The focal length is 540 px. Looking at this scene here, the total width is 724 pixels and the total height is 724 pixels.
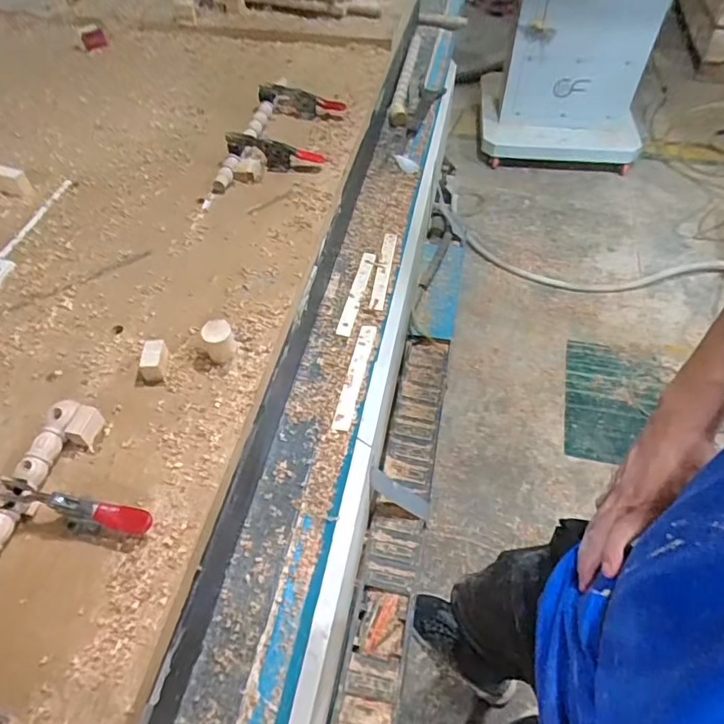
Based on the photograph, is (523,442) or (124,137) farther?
(523,442)

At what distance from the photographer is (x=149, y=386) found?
0.677 meters

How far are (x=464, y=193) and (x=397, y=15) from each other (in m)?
1.035

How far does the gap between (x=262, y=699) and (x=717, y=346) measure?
0.578m

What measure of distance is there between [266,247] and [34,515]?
484 mm

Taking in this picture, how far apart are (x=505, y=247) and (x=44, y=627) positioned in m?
2.162

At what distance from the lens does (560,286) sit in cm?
210.2

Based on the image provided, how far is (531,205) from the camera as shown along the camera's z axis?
2.484m

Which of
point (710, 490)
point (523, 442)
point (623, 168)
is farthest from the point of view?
point (623, 168)

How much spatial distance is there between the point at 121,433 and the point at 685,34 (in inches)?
108.49

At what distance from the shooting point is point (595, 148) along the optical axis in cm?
257.2

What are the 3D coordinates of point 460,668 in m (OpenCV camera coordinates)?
(0.219, 0.681, 1.194)

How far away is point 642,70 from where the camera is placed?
2.389m

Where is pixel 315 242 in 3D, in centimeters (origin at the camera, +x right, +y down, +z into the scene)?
(-7.5, -19.3, 86.6)

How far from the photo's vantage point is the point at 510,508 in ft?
5.076

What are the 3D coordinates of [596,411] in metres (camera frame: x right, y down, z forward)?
(0.759, 0.159, 1.741)

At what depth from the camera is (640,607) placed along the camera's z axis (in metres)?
0.356

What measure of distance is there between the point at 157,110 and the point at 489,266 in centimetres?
146.9

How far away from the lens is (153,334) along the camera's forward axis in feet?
2.405

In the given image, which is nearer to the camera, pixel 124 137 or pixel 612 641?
pixel 612 641

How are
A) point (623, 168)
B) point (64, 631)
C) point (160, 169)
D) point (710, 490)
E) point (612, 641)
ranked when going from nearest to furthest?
point (710, 490)
point (612, 641)
point (64, 631)
point (160, 169)
point (623, 168)

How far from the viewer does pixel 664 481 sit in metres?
0.496
